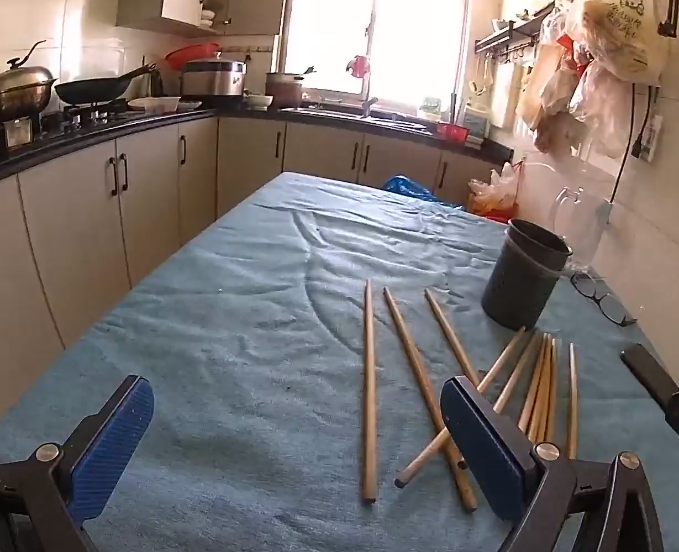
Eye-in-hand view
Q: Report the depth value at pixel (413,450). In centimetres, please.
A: Approximately 19.4 cm.
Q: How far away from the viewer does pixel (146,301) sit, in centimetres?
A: Depth: 26.1 cm.
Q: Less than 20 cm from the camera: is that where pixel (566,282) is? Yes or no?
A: No.
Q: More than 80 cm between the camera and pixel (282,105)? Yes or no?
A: Yes.
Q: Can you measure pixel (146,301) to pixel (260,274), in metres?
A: Straight line: 0.119 m.
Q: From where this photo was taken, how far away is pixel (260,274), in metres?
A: It's roughly 0.339 m from the lens.
